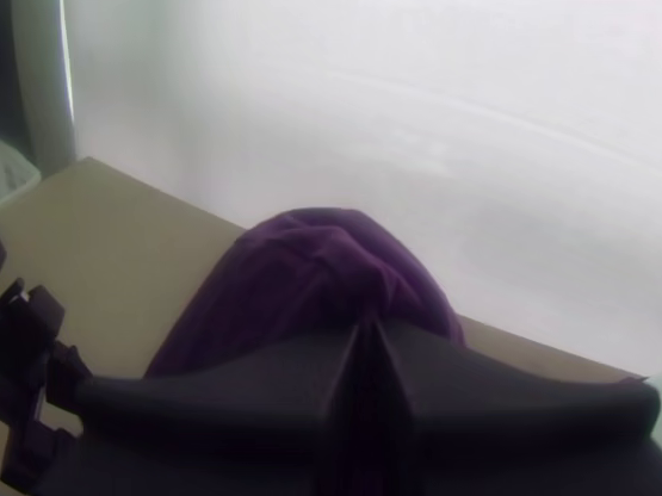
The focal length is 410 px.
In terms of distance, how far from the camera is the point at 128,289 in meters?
0.489

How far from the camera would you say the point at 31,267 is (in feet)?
1.627

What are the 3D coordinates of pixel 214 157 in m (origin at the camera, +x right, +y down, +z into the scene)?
(-0.226, -0.169, 0.751)

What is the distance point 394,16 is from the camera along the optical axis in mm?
456

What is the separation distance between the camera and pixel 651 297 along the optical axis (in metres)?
0.457

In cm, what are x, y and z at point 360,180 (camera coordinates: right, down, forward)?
(4.4, -10.1, 61.0)

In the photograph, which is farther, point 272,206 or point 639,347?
point 272,206

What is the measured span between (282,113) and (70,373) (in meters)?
0.487

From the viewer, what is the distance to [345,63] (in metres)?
0.525

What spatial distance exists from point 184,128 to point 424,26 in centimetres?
51.3

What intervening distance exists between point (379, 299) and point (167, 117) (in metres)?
0.797

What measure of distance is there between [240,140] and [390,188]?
0.287 metres

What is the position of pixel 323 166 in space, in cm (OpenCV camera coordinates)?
(-1.2, -12.7, 63.3)

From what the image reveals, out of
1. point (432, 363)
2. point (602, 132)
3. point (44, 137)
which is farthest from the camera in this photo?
point (44, 137)

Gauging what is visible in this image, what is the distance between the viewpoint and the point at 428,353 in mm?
66

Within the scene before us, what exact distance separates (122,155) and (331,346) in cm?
103.8

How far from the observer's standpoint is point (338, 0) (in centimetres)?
47.8

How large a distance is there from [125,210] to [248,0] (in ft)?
1.281

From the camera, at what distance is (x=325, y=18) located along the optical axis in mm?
502

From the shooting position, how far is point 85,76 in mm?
880

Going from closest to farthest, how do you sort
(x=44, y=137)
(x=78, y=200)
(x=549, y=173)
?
(x=549, y=173) → (x=78, y=200) → (x=44, y=137)

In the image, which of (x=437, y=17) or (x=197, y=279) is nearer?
(x=437, y=17)

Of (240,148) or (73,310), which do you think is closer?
(73,310)
